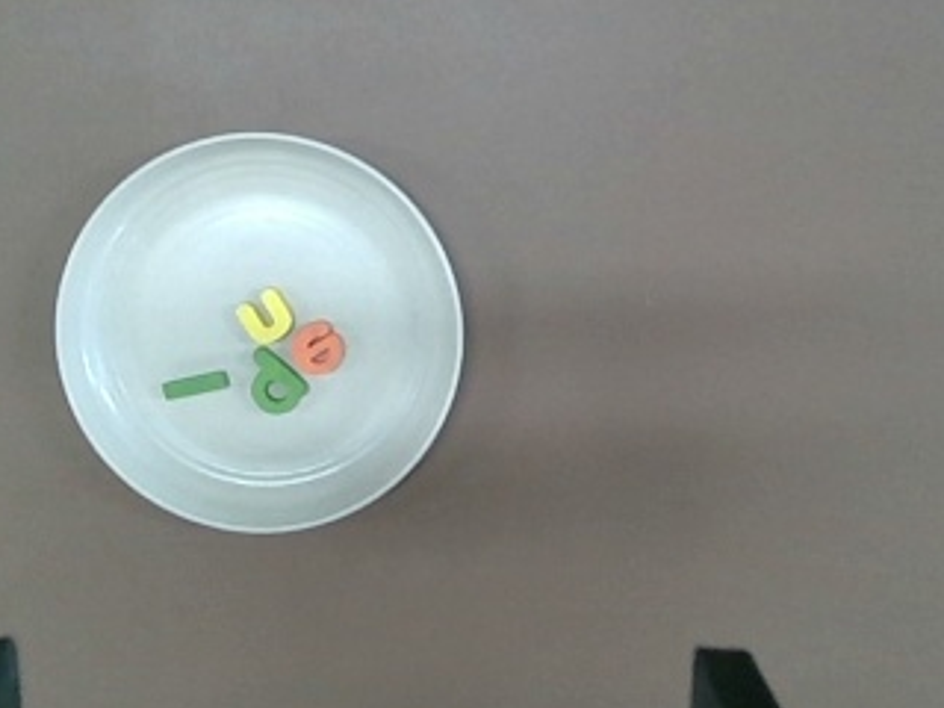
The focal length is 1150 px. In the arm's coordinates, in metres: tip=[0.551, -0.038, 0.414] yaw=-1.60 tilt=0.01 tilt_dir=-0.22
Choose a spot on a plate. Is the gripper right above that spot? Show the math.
Plate: at (261, 331)
Going straight down, the gripper lands at: (409, 290)
Gap right in the image ~ -0.074 m
Gap up in the image ~ -0.020 m
Image right, in the arm's axes = (cos(yaw), sin(yaw)) = (cos(-1.60), sin(-1.60)) = (-0.029, -1.000)
Image up, in the arm's axes = (-sin(yaw), cos(yaw)) = (1.000, -0.029)
Move = gap right * image right + gap up * image up = -0.074 * (-0.029, -1.000) + (-0.020) * (1.000, -0.029) = (-0.018, 0.075) m
New position = tip + move = (0.551, -0.038) + (-0.018, 0.075) = (0.533, 0.037) m
Distance to move = sqrt((-0.018)**2 + 0.075**2) = 0.077 m
Lined up (within 0.02 m)? 0.077 >= 0.02, so no
